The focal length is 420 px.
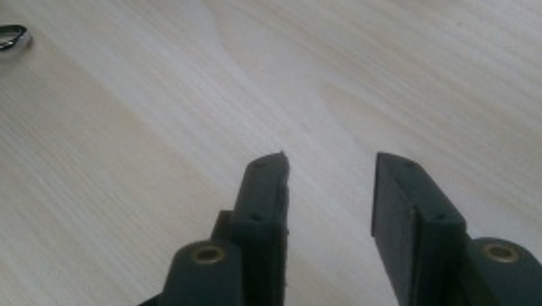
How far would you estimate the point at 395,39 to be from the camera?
19.0 cm

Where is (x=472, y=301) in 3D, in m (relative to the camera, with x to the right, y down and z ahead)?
(0.032, 0.024, 0.064)

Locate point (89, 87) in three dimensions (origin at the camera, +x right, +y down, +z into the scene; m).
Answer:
(-0.086, -0.031, 0.203)

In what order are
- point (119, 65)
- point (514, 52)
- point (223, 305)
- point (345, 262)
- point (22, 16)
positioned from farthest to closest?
point (22, 16) > point (119, 65) > point (514, 52) > point (345, 262) > point (223, 305)

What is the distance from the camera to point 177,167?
0.594ft

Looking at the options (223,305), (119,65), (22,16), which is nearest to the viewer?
(223,305)

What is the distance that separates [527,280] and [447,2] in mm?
166

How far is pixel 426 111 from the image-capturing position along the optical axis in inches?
6.87

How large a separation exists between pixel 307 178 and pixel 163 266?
0.220 feet

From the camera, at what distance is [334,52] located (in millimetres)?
191

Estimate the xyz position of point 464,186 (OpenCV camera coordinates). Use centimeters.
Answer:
(7.7, 1.3, 16.1)

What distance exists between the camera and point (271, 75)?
0.627 feet

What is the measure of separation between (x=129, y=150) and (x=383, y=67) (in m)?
0.119

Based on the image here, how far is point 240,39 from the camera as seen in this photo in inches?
7.91

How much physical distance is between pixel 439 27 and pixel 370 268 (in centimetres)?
11.5

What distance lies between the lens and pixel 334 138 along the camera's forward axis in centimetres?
17.6

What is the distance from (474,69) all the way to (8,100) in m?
0.218

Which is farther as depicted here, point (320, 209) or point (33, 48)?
point (33, 48)

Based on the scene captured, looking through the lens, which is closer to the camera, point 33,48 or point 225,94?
point 225,94

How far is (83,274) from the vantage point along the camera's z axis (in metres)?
0.170

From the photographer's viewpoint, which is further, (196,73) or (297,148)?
(196,73)

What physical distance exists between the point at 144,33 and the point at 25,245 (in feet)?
0.364

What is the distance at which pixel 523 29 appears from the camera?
18.2 centimetres
